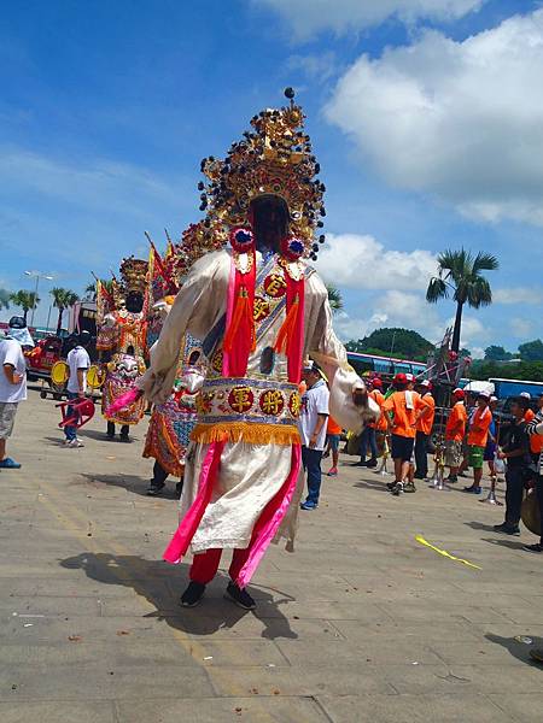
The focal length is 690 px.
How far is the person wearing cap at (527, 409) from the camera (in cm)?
814.8
